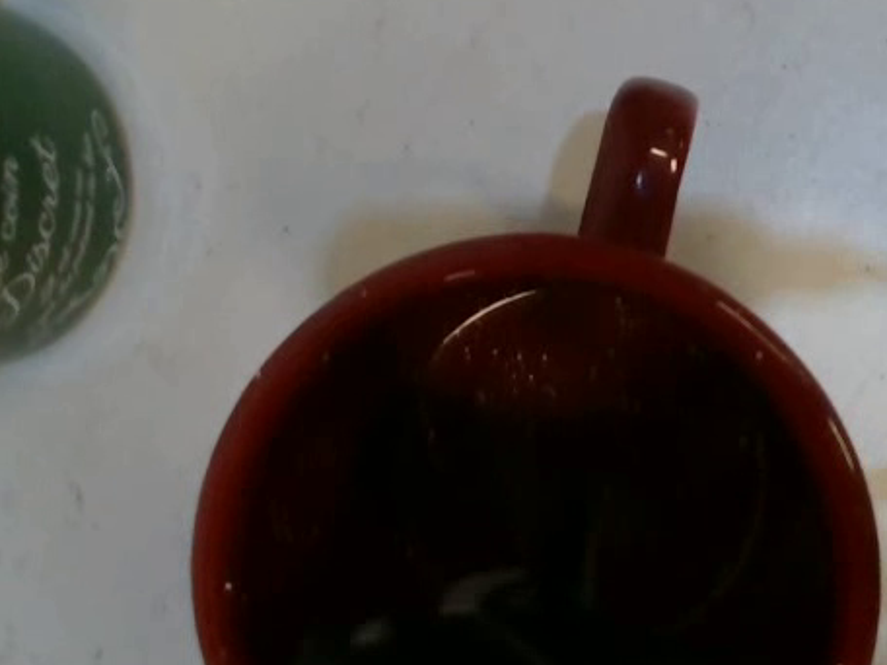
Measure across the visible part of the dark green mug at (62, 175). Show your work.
Actual size ≈ 5.9 cm
Edge pixels: (62, 43), (62, 335)
Size in pixels = 335 − 43 = 292 px
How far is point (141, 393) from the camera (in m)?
0.25
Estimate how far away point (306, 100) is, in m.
0.25
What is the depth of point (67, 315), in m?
0.24
